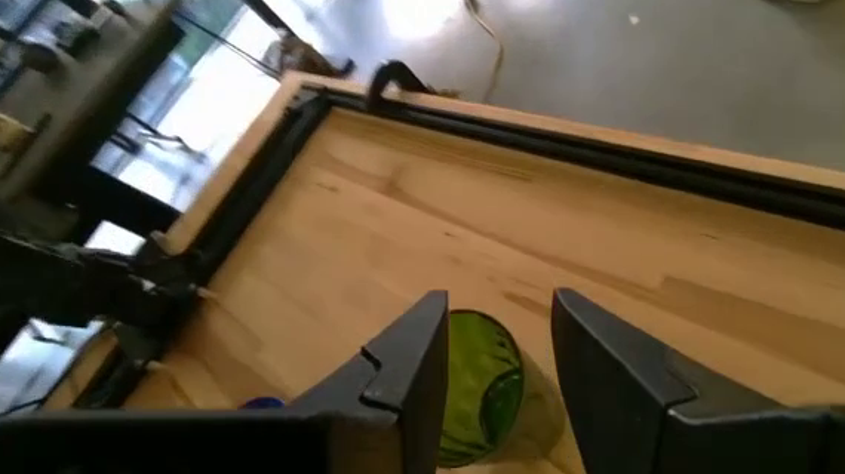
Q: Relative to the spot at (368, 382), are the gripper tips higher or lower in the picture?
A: Higher
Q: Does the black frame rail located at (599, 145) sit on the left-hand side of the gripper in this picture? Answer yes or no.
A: No
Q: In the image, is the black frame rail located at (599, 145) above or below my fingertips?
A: Above
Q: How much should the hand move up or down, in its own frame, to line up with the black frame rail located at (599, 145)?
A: 2.9 cm down
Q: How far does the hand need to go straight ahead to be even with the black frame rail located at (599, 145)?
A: About 33.1 cm
